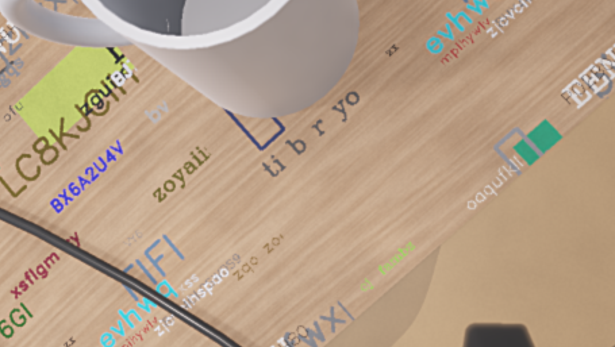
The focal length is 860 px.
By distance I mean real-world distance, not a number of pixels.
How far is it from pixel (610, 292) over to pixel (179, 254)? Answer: Approximately 154 millimeters.
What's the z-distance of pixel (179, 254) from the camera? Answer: Approximately 318 millimeters.
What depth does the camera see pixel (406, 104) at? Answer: Approximately 312 millimeters.
